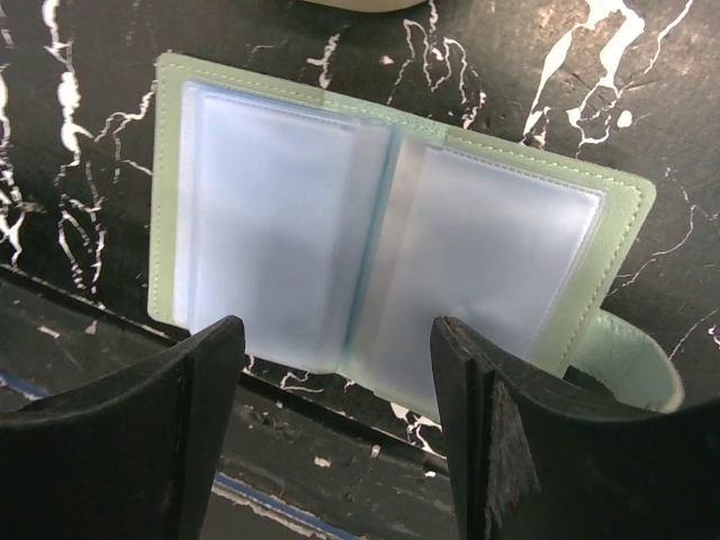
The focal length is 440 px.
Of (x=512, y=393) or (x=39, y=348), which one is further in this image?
(x=39, y=348)

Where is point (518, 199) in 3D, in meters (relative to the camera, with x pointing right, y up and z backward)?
(0.042, 0.020, -0.119)

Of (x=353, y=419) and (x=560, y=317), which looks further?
(x=353, y=419)

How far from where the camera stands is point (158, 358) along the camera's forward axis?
0.102 meters

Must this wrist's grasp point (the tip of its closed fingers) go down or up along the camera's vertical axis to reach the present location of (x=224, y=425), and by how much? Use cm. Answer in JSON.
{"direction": "down", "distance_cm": 2.7}

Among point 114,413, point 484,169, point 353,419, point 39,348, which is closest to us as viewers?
point 114,413

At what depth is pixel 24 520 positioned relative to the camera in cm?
5.3

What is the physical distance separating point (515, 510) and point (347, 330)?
9.8cm

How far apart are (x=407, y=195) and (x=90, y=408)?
3.98 inches

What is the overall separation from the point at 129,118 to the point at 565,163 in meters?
0.150

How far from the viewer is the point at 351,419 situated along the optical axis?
0.197 m

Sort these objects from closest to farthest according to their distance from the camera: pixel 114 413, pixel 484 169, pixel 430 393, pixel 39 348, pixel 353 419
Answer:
1. pixel 114 413
2. pixel 484 169
3. pixel 430 393
4. pixel 353 419
5. pixel 39 348

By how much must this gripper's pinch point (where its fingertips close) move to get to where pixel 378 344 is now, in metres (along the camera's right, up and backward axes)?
(0.015, -0.009, -0.015)

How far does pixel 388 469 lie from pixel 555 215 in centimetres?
14.2

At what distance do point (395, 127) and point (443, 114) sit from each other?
1.6cm

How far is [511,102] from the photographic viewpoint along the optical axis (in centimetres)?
13.2

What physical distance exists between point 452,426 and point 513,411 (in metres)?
0.047

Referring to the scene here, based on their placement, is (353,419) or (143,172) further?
(353,419)

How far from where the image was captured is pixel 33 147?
17.7cm

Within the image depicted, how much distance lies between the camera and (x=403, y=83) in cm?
13.7

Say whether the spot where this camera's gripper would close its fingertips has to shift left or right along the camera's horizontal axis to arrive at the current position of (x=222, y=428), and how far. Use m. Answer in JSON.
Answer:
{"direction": "left", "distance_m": 0.031}

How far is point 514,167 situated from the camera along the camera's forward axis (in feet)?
0.390

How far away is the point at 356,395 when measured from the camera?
0.188 meters

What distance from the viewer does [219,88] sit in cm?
14.4

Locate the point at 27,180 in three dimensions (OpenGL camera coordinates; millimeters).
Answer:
(-140, 39, -184)

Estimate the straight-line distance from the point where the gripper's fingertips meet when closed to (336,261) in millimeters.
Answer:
22

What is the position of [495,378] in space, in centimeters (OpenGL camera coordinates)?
(2.7, -2.1, -9.0)
